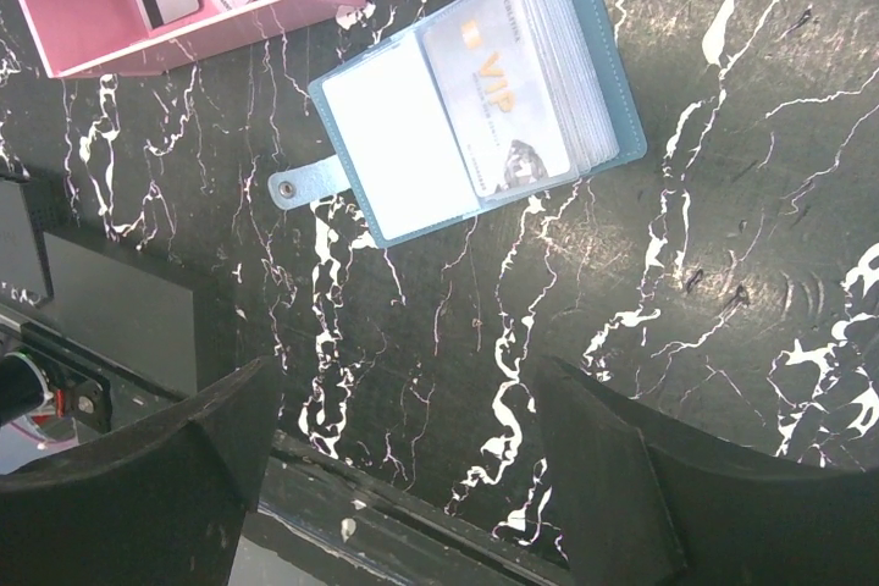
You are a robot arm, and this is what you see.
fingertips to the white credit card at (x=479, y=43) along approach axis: 16.8 cm
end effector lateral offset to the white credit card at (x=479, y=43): Right: 3.5 cm
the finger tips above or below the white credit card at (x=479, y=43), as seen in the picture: Below
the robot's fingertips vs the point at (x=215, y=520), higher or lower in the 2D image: Higher
